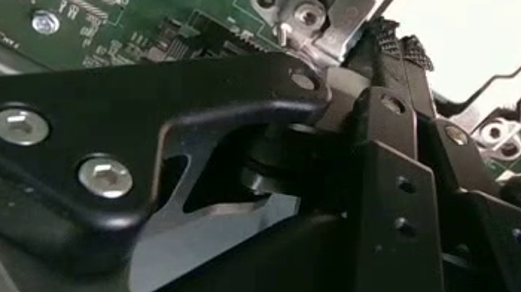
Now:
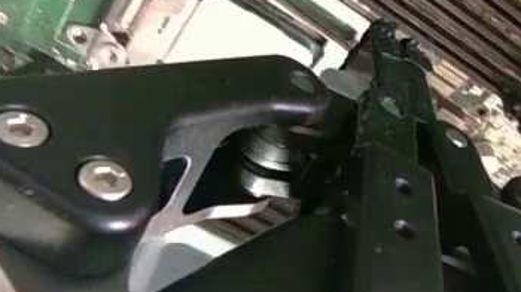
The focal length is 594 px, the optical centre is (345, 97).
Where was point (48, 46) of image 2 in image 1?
[223, 15]
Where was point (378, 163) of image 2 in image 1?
on the gripper
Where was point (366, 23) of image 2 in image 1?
out of view
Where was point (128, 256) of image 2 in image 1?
on the gripper
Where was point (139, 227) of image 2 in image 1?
on the gripper
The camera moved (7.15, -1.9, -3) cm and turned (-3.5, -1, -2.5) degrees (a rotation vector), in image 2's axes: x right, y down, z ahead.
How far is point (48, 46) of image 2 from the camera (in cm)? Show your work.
In image 1: (223, 15)
Lens distortion: small
Without the rotation = (223, 15) rotated by (3.5, 1, 2.5) degrees = (237, -27)
Parallax in x = 237 - 48 = 189 px
Pixels from centre = 237 - 345 = -108 px
Depth = (focal length * move right - pixels from centre * move ahead) / parallax = (594 * 7.15 - (-108) * (-3)) / 189 = (4247.1 - 324) / 189 = 3923.1 / 189 = 20.8 cm
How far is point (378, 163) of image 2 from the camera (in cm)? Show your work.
In image 1: it moves with the camera, so can't triangulate
Depth ≈ 9.4 cm
